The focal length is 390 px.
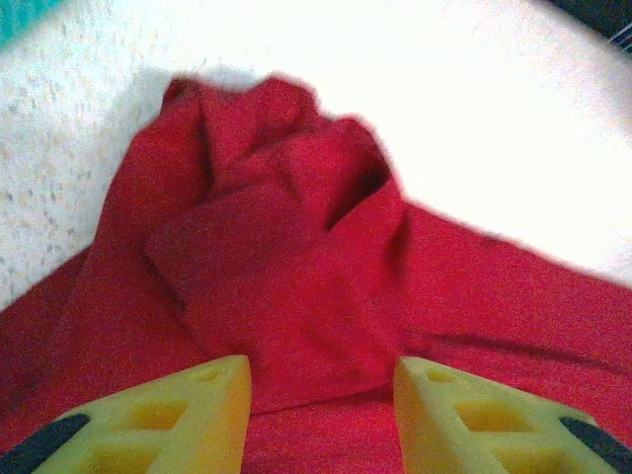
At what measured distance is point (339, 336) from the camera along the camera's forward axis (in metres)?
0.19

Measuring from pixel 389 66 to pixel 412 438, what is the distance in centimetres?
31.6

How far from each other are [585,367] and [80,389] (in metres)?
0.33

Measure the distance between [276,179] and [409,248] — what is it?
10.1cm

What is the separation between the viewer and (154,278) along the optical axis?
182 mm

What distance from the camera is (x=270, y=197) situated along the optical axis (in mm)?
187

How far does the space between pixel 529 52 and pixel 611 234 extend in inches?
9.05

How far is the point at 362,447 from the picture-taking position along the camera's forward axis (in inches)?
7.88

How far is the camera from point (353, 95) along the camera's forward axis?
0.30m

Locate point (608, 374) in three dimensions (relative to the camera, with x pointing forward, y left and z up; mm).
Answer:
(298, -230, -108)

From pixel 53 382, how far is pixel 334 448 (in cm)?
13.1

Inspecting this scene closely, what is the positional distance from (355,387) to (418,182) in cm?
17.0

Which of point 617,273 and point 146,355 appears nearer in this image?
point 146,355

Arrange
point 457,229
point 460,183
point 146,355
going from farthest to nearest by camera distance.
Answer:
point 460,183 → point 457,229 → point 146,355

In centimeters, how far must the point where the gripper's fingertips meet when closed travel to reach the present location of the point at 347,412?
12.0

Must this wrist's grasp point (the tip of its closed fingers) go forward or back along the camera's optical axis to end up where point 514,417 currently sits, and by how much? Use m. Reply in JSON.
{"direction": "back", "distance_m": 0.027}

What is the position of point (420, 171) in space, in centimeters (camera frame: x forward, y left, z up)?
(30.5, -8.3, 5.2)

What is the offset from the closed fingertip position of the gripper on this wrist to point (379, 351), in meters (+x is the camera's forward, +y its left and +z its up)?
(0.101, -0.031, -0.024)

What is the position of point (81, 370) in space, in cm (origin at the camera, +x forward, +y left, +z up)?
(15.7, 9.7, -5.5)

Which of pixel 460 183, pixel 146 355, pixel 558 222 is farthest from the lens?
pixel 558 222

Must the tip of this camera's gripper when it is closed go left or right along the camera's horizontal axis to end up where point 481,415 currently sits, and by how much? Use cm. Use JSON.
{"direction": "right", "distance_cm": 3.0}

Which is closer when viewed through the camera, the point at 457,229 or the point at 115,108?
the point at 115,108

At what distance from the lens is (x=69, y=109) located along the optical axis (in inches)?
7.92

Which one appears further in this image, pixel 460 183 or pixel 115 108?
pixel 460 183

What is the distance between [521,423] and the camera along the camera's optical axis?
6.4 centimetres

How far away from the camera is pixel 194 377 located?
7.8cm

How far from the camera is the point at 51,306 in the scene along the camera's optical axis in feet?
0.55
